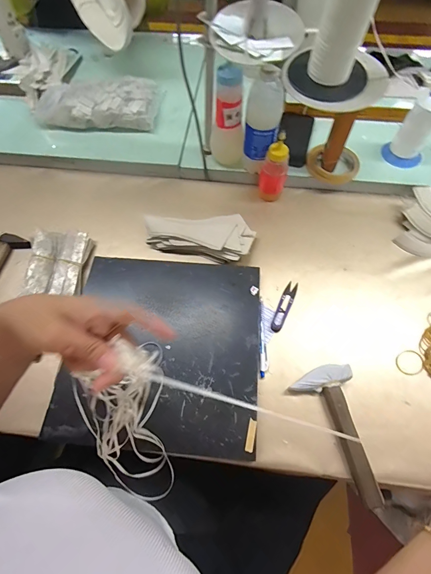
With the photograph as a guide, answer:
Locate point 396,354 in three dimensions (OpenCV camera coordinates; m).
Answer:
(0.295, 0.109, 0.506)

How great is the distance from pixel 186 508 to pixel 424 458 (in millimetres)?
337

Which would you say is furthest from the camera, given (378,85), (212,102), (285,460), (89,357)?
(212,102)

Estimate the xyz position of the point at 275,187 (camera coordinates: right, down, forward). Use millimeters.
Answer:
(118, -196, 612)

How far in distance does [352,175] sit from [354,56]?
0.303 meters

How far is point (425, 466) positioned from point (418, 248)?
1.206 ft

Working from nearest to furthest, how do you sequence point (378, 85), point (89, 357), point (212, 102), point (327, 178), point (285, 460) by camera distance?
point (89, 357), point (378, 85), point (285, 460), point (212, 102), point (327, 178)

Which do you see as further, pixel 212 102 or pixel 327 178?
pixel 327 178

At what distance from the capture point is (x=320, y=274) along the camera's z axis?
57.1 cm

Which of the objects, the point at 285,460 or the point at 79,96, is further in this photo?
the point at 79,96

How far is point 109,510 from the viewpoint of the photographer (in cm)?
27.5

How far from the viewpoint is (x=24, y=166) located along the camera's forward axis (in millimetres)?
692

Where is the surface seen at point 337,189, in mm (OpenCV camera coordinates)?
(256, -205, 653)

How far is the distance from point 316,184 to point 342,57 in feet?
0.996

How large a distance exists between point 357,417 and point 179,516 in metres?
0.287

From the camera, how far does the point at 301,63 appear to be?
395 mm

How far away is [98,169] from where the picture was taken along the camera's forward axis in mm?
669

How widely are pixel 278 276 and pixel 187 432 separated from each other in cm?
30.1

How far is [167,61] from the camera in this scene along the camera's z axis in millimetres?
916

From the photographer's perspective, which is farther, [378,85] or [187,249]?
[187,249]

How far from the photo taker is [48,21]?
0.921 meters

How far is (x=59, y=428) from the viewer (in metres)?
0.436

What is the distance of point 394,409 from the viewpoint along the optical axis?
0.468 meters
